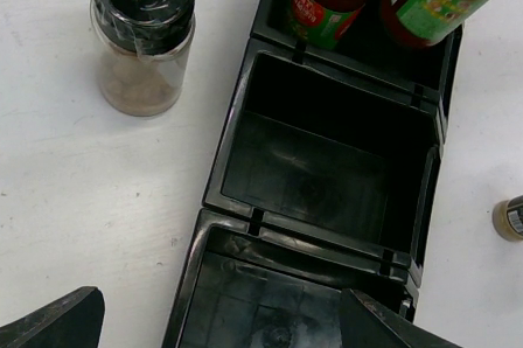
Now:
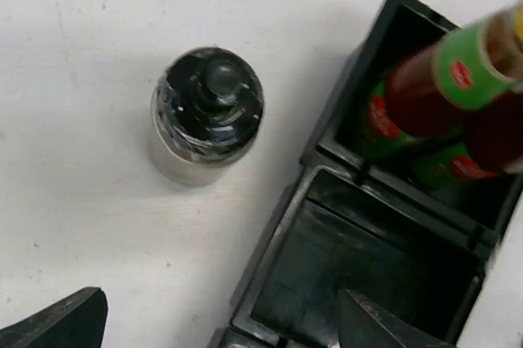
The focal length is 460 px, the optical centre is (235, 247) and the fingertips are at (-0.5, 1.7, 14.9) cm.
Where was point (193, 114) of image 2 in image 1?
out of view
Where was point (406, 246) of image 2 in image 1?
[361, 138]
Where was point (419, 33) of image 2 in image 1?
out of view
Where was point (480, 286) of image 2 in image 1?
[438, 156]
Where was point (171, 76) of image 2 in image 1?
out of view
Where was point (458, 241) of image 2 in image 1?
[401, 101]
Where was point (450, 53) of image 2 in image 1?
out of view
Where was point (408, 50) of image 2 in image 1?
out of view
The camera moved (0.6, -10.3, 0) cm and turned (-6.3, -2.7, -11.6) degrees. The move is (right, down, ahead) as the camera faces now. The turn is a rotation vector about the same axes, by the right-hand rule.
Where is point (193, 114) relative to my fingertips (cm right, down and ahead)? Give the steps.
Match in image 1: out of view, so can't triangulate
Estimated depth ≈ 23.2 cm
Right of the camera = (x - centre x) * depth / focal length = (193 - 235) * 23.2 / 460 = -2.1 cm
Down from the camera = (y - centre y) * depth / focal length = (114 - 247) * 23.2 / 460 = -6.7 cm
From the fingertips = (right, down, depth) - fingertips = (-2.1, -6.7, 23.2) - (-0.5, 1.7, 14.9) = (-1.6, -8.4, 8.3) cm
Between the fingers? no
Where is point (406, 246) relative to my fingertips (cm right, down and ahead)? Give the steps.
Match in image 1: (361, 138)
Lens distortion: small
Without the rotation = (361, 138) rotated by (6.3, 2.7, 11.6) degrees = (414, 113)
Shift in y = 113 - 246 = -133 px
Pixels from centre = 113 - 247 = -134 px
Depth = (focal length * move down - pixels from centre * move ahead) / shift = (460 * (-10.3) - (-134) * 0) / (-133) = (-4738 - 0) / (-133) = -4738 / (-133) = 35.6 cm
Right of the camera ≈ 13.4 cm
Down from the camera ≈ 0.0 cm
From the fingertips = (right, down, depth) - fingertips = (13.4, 0.0, 35.6) - (-0.5, 1.7, 14.9) = (13.9, -1.7, 20.7) cm
Between the fingers? no
